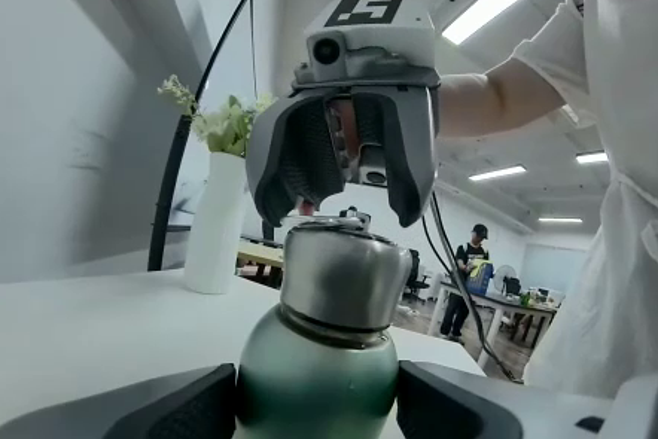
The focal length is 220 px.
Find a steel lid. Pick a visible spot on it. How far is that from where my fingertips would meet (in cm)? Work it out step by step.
Where the fingertips would meet: at (332, 352), depth: about 11.0 cm
Steel lid: at (347, 274), depth: about 8.4 cm
Ahead = object depth - fingertip depth = 8.4 - 11.0 = -2.6 cm
Right of the fingertips: about 0.3 cm
Down from the fingertips: about -4.4 cm
Straight-line distance = sqrt(ahead^2 + right^2 + down^2) = sqrt((-2.6)^2 + 0.3^2 + (-4.4)^2) = 5.1 cm
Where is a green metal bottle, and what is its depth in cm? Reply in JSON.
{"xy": [313, 414], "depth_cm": 7.7}
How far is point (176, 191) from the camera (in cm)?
58.1
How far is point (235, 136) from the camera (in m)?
0.337
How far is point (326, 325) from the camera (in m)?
0.086
